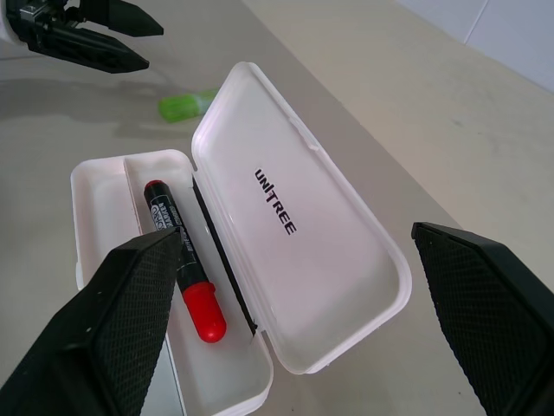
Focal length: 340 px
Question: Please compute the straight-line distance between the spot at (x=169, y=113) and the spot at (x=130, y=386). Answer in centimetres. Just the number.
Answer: 32.2

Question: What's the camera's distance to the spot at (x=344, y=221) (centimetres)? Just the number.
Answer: 17.4

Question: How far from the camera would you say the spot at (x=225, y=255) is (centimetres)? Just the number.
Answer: 24.0

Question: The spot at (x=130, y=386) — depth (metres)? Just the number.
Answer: 0.065

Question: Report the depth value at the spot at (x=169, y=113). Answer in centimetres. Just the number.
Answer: 34.8

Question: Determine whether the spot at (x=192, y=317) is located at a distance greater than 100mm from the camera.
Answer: yes

